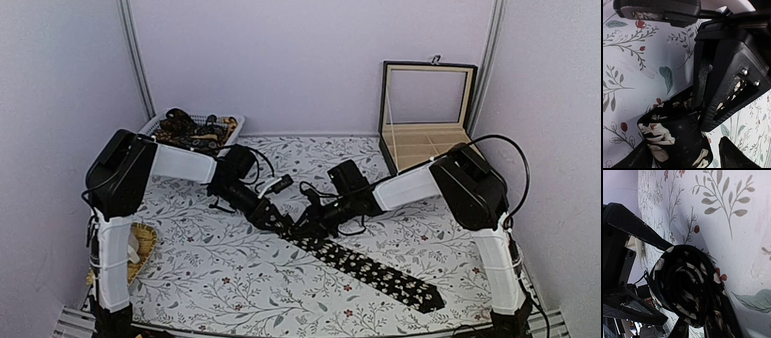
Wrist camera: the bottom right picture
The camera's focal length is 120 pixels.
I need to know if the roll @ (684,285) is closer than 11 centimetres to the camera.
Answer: Yes.
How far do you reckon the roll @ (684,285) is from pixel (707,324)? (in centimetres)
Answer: Approximately 3 centimetres.
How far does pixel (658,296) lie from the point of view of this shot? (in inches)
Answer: Approximately 3 inches.
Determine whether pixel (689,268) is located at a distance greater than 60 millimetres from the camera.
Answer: Yes.
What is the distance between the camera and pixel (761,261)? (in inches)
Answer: Approximately 2 inches.
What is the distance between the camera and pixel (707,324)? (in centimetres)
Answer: Approximately 7 centimetres.
